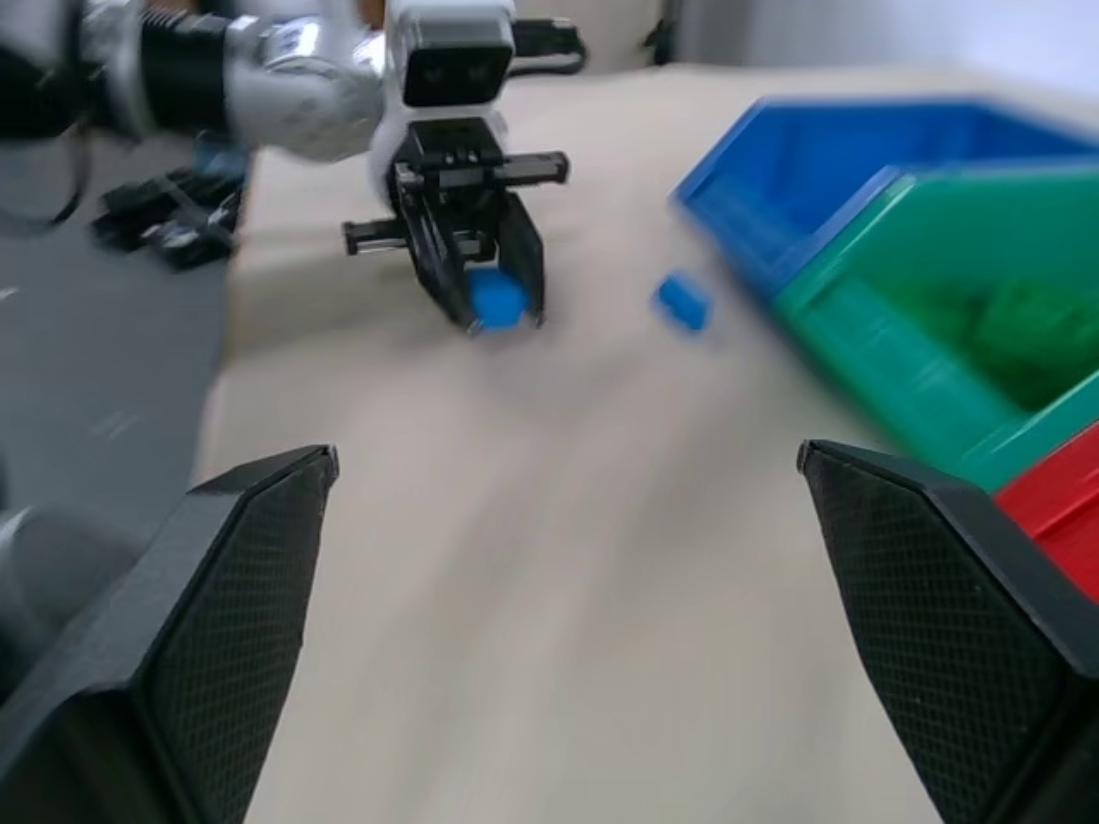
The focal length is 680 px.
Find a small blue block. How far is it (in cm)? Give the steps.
Pixel: (680, 296)
Endpoints: (665, 280), (709, 324)
Span in the image = sqrt((709 - 665)**2 + (324 - 280)**2) = 62 px
Actual span ~ 3.0 cm
Distance from the camera = focal length * actual span / span in the image = 680 * 3.0 / 62 = 32.9 cm
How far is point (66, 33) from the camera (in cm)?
29.2
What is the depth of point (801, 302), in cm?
26.5
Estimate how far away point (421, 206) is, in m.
0.308
